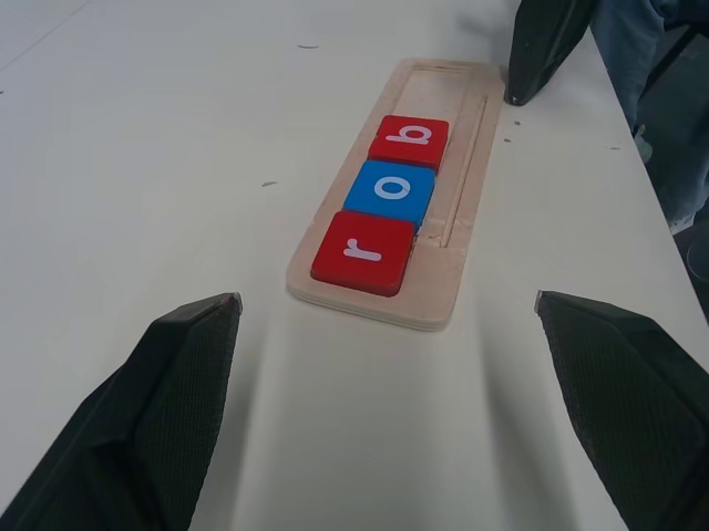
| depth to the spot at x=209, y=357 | 8.4 centimetres |
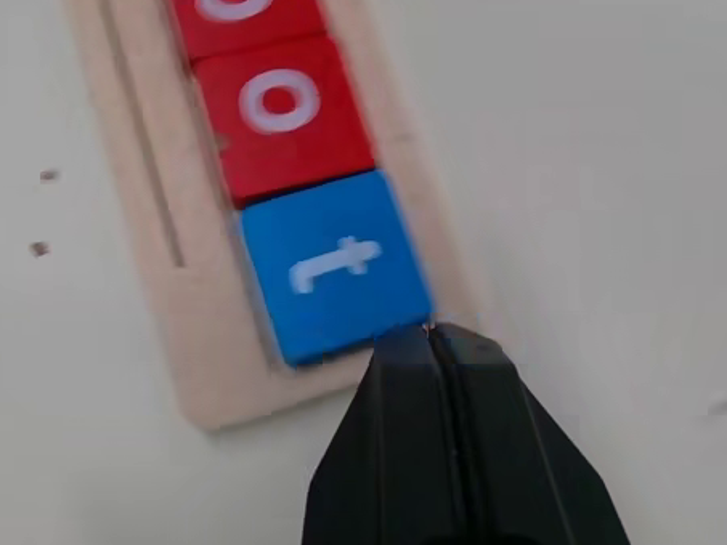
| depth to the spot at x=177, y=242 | 12.3 centimetres |
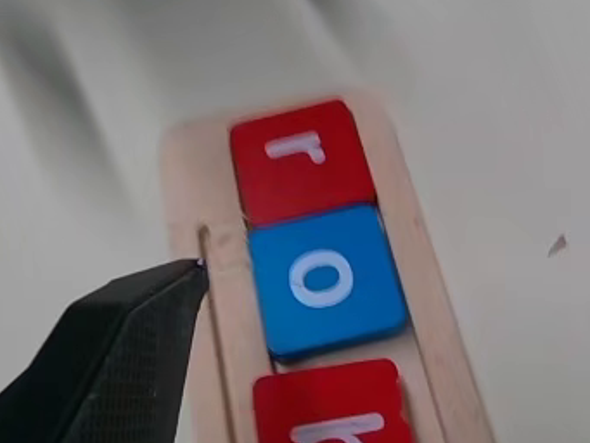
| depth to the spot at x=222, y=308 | 15.6 centimetres |
